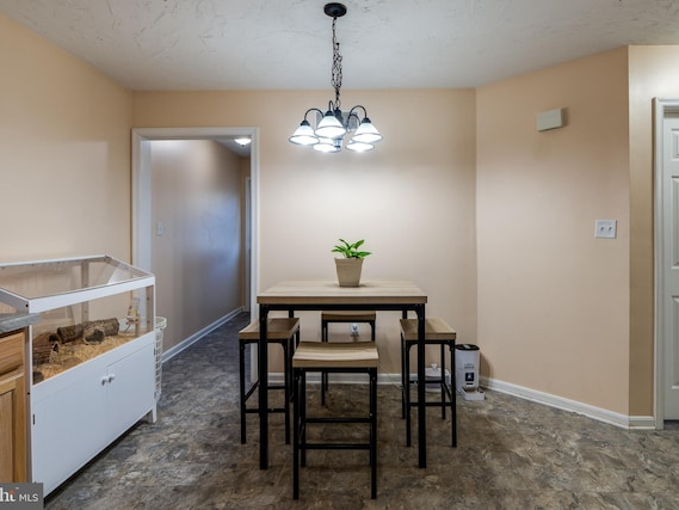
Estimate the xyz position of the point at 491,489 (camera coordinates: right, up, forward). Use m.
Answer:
(0.76, -1.17, 1.86)

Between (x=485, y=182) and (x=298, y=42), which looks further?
(x=485, y=182)

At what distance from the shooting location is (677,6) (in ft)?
6.67

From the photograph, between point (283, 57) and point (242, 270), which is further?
point (242, 270)

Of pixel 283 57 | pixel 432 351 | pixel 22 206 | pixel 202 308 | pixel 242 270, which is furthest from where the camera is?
pixel 242 270

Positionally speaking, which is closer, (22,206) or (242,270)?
(22,206)

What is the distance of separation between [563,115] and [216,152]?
416 cm

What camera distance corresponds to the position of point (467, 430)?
2.42 m

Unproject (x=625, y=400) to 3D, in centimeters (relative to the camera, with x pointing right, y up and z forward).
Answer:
(190, -97, 245)

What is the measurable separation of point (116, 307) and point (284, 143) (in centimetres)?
183

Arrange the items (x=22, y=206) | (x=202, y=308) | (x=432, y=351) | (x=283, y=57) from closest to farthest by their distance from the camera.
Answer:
(x=22, y=206)
(x=283, y=57)
(x=432, y=351)
(x=202, y=308)

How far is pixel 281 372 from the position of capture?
329cm

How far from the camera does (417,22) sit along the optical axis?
2.21 metres

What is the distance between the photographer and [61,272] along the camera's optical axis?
2.17 m

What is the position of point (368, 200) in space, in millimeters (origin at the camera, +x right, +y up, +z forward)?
(251, 477, 3227)

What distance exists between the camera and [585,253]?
2610 millimetres

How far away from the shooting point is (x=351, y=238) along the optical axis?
10.6ft

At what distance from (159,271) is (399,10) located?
123 inches

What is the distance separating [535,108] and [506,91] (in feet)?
0.94

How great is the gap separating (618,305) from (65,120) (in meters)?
3.94

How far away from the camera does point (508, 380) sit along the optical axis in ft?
9.91

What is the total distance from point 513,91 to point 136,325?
3275 mm

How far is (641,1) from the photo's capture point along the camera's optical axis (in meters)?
2.01
